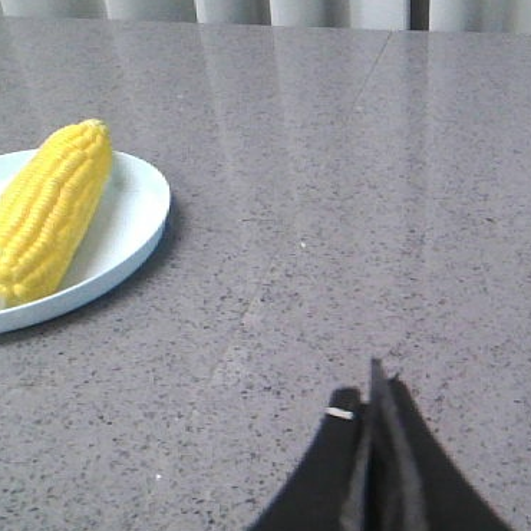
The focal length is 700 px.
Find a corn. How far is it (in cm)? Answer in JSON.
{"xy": [15, 256], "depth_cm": 36.3}
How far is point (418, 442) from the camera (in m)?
0.092
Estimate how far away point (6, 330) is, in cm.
36.5
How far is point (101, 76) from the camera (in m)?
0.664
